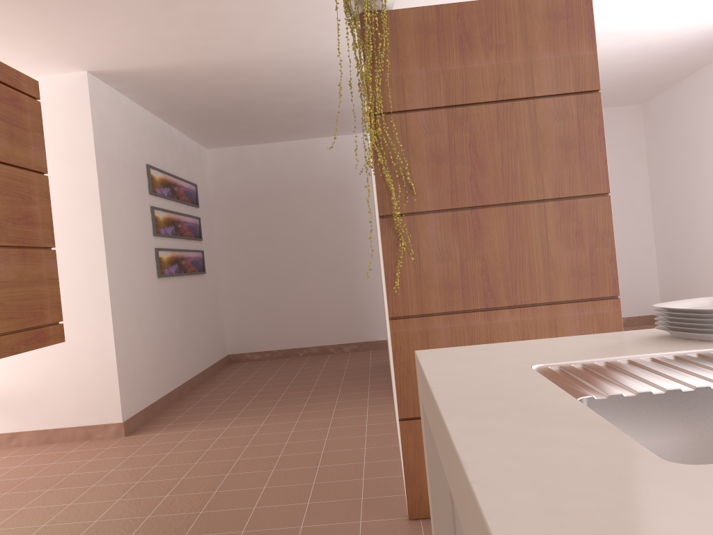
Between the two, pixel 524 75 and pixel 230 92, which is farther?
pixel 230 92

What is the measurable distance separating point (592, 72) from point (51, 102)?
351 cm

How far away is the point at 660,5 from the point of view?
4020 mm

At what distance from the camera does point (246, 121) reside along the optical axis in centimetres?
603

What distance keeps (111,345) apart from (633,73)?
501 cm

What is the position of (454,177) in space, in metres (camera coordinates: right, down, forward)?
(0.38, -0.35, 2.41)

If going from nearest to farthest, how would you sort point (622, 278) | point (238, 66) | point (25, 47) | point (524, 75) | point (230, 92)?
point (524, 75) → point (25, 47) → point (238, 66) → point (230, 92) → point (622, 278)

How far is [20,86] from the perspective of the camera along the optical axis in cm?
267

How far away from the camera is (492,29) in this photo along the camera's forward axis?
2396mm

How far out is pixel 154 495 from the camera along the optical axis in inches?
118

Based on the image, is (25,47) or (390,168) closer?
(390,168)

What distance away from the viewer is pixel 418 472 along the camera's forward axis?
7.97 feet

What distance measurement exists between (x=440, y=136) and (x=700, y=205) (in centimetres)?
466

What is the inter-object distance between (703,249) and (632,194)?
1246 millimetres

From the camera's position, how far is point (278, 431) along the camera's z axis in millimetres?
3957

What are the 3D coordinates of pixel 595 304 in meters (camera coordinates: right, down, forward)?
(0.93, 0.14, 2.40)

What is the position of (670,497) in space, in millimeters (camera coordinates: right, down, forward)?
(282, 207, 556)

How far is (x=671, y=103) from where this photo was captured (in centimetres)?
635

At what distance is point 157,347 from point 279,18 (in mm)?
2769

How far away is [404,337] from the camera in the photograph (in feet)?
7.95

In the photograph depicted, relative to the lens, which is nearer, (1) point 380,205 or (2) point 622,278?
(1) point 380,205

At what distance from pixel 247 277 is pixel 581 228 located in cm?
526

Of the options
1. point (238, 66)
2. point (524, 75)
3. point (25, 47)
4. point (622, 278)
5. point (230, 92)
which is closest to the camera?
point (524, 75)
